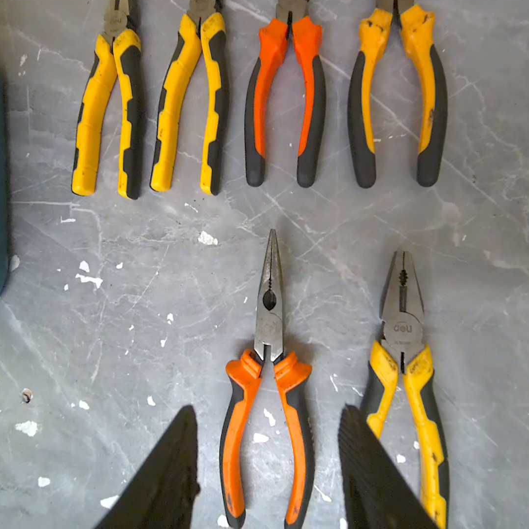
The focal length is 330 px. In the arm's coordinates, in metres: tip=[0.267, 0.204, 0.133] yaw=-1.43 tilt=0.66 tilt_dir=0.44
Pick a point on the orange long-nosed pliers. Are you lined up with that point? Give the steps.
Orange long-nosed pliers: at (270, 327)
Going straight down, the gripper lands at: (305, 351)
Offset right in the picture ≈ -0.019 m
Offset up in the picture ≈ 0.016 m
Picture right, in the arm's axes = (cos(yaw), sin(yaw)) = (cos(-1.43), sin(-1.43)) = (0.140, -0.990)
Picture up, in the arm's axes = (-sin(yaw), cos(yaw)) = (0.990, 0.140)
Move = offset right · picture right + offset up · picture up = -0.019 · (0.140, -0.990) + 0.016 · (0.990, 0.140) = (0.013, 0.021) m
Target = tip + move = (0.267, 0.204) + (0.013, 0.021) = (0.280, 0.225) m
Length of the move = √(0.013² + 0.021²) = 0.025 m
Lined up (within 0.02 m)? 0.025 ≥ 0.02, so no
